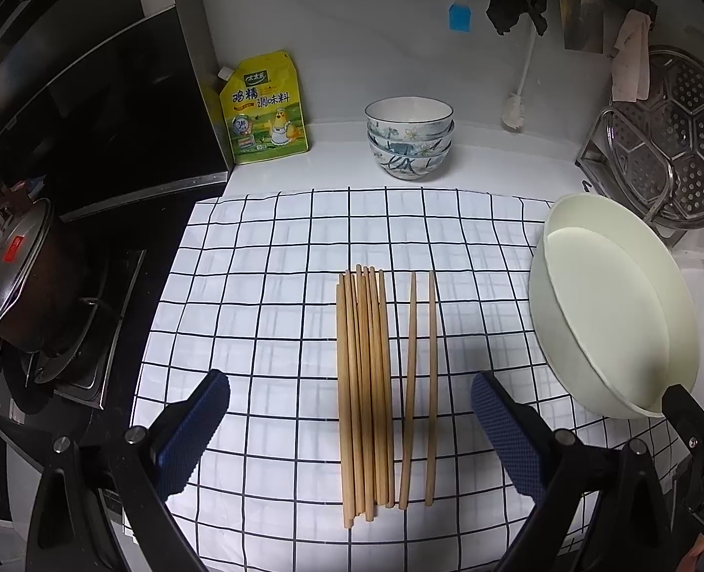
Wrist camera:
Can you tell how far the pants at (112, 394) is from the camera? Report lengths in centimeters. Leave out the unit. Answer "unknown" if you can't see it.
unknown
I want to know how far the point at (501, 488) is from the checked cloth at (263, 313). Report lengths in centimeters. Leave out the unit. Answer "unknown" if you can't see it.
30
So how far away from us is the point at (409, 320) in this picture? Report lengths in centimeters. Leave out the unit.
30
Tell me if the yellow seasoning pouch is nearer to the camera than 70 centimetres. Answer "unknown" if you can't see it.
Yes
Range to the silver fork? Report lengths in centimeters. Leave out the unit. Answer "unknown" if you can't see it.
unknown
